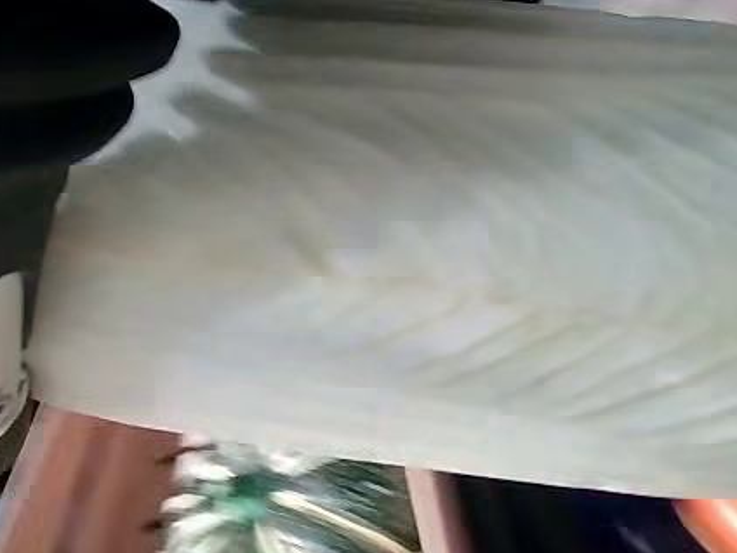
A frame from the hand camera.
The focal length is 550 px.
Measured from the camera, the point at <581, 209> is 8.6 cm away.
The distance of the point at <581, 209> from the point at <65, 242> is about 7.6 cm.
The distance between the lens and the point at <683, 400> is 9.3 cm.
